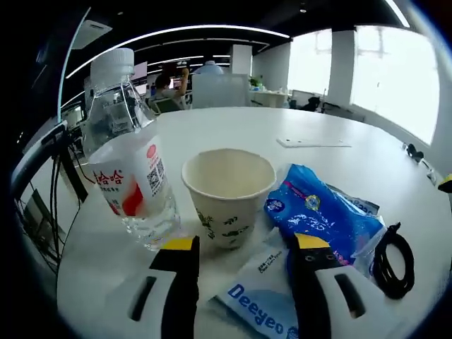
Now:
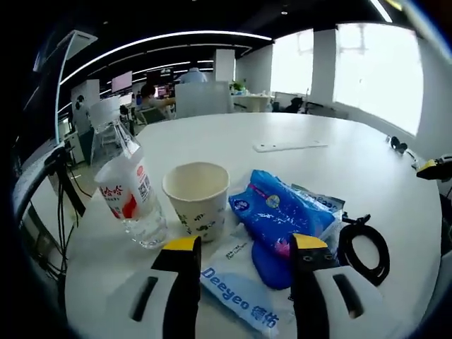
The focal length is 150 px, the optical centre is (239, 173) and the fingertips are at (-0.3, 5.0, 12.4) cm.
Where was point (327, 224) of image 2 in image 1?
[374, 231]
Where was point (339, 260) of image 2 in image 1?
[373, 270]
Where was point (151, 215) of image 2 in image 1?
[163, 213]
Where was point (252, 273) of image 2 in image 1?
[288, 289]
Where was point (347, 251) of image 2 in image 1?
[381, 261]
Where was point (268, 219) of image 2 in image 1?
[306, 224]
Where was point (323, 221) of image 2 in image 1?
[369, 228]
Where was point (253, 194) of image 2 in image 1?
[289, 193]
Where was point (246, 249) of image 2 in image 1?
[280, 259]
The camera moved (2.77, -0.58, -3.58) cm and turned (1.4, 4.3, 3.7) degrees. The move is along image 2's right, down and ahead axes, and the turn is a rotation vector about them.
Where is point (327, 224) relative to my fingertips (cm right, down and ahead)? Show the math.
In image 1: (374, 231)
Lens distortion: too large to triangulate
Estimated depth ≈ 13.3 cm
Right of the camera ≈ 9.4 cm
Down from the camera ≈ 5.4 cm
Offset = (right, down, depth) - fingertips = (9.4, 5.4, 13.3) - (-0.3, 5.0, 12.4) = (9.7, 0.4, 0.9) cm
Between the fingers? no
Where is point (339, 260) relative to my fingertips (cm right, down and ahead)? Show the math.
In image 1: (373, 270)
Lens distortion: too large to triangulate
Estimated depth ≈ 13.0 cm
Right of the camera ≈ 12.3 cm
Down from the camera ≈ 10.6 cm
Offset = (right, down, depth) - fingertips = (12.3, 10.6, 13.0) - (-0.3, 5.0, 12.4) = (12.6, 5.6, 0.6) cm
Between the fingers? no
